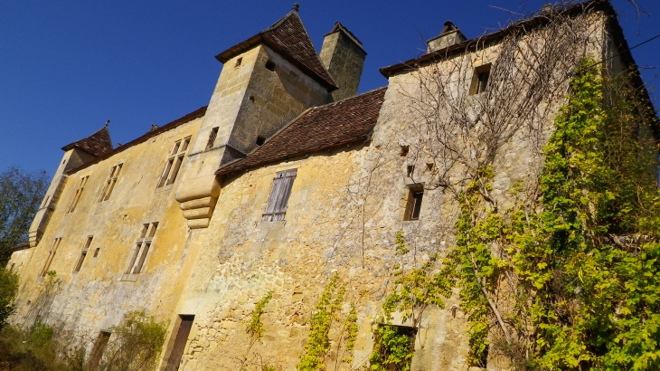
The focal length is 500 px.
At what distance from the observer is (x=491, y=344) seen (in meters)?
5.92

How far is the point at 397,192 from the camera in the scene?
7.91m

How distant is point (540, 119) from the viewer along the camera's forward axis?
23.0 ft

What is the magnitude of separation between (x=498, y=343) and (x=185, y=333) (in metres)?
6.49

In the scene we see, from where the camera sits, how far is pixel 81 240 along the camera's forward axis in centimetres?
1655

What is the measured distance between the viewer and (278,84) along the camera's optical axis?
13.0m

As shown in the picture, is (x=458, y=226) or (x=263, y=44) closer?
(x=458, y=226)

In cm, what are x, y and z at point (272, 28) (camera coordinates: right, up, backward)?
(-153, 418, -1327)

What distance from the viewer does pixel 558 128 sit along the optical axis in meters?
6.68

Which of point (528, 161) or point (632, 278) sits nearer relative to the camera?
point (632, 278)

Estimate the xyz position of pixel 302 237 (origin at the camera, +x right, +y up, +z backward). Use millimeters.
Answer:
(-490, -924, -8859)

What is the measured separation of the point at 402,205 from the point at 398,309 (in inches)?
64.2

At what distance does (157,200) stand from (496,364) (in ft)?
34.1

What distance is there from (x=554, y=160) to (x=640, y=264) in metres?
1.84

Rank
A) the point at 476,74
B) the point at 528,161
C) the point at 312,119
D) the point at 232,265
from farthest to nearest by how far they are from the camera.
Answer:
the point at 312,119, the point at 232,265, the point at 476,74, the point at 528,161

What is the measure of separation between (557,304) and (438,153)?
2.97m

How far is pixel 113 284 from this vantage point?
43.2ft

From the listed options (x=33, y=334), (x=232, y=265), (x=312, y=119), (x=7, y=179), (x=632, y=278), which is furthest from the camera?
(x=7, y=179)

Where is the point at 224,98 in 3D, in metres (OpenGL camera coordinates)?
(-2.69, 2.23, -12.75)

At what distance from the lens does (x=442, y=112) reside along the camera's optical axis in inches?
322

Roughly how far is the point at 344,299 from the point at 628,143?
14.5 feet

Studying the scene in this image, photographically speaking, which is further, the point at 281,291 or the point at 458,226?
the point at 281,291

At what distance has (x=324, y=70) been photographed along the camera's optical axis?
46.9 ft
